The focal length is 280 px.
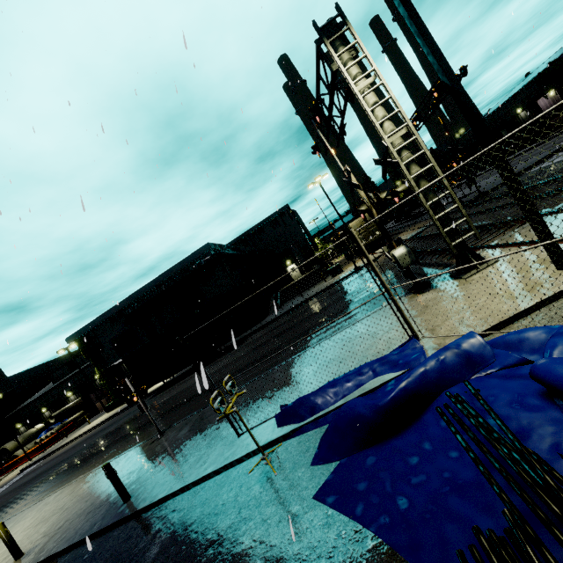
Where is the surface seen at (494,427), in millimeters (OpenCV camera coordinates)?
(2638, 1811, 3480)

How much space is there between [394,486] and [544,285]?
17.1ft

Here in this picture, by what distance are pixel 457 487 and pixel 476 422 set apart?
0.81 m

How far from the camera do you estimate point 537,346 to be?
4391mm

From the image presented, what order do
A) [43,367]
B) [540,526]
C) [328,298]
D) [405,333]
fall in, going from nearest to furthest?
[540,526] → [405,333] → [328,298] → [43,367]

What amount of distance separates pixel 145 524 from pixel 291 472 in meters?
4.05

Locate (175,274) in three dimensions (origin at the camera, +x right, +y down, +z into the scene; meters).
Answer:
(-12.53, -0.78, 33.28)

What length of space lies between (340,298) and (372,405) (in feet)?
46.9

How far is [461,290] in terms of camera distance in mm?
7977

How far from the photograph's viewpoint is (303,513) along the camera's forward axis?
13.8 feet

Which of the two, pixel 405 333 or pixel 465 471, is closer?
pixel 465 471

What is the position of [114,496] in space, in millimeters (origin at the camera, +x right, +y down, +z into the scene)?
(-5112, 6596, 8633)

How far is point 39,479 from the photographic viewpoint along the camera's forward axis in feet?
68.9

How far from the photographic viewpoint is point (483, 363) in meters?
4.67

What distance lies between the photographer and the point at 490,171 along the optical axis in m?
46.8

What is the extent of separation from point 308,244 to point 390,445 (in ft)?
187

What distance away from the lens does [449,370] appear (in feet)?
15.5

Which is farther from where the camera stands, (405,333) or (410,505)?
(405,333)

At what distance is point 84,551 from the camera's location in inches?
272

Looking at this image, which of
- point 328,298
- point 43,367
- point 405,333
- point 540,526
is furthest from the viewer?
point 43,367

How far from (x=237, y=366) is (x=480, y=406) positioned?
1519 cm

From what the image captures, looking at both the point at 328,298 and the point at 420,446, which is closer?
the point at 420,446

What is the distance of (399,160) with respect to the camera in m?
8.43
